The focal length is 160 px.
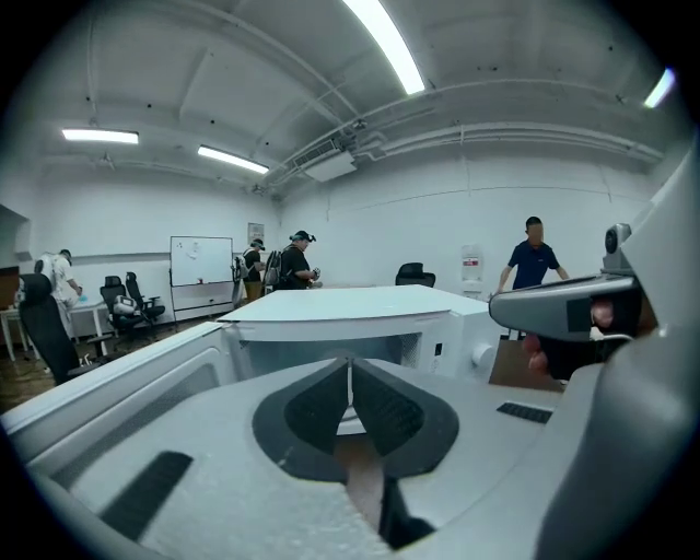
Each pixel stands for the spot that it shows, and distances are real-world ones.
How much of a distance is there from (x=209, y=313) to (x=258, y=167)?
9.779 feet

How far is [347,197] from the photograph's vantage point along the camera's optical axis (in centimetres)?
300.6

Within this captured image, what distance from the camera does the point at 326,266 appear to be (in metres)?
3.357

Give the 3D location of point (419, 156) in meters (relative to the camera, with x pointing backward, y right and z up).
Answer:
(-2.216, 1.123, 1.957)

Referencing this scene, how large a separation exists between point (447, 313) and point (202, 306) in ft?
13.116

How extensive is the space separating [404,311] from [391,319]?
0.089 feet

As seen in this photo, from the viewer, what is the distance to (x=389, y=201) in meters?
2.568

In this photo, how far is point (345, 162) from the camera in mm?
2447

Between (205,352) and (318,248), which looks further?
(318,248)

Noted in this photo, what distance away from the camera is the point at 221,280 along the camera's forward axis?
2.780 metres

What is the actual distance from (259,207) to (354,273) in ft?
9.823

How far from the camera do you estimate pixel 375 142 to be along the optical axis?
6.574ft

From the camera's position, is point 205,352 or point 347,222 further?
point 347,222

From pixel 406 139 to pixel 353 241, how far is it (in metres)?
1.832

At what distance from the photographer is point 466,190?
1.922 meters

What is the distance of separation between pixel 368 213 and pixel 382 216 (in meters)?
0.276

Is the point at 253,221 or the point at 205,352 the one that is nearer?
the point at 205,352

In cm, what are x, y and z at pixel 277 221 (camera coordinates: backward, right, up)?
(-415.6, -196.9, 152.6)

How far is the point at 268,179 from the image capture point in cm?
330.4

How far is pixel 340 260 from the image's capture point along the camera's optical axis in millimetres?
3168

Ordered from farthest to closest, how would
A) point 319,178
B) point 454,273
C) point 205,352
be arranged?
point 319,178, point 454,273, point 205,352

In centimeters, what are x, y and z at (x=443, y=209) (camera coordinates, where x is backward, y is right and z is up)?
(-213.7, 136.7, 100.0)

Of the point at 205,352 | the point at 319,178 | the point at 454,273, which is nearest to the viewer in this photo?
the point at 205,352
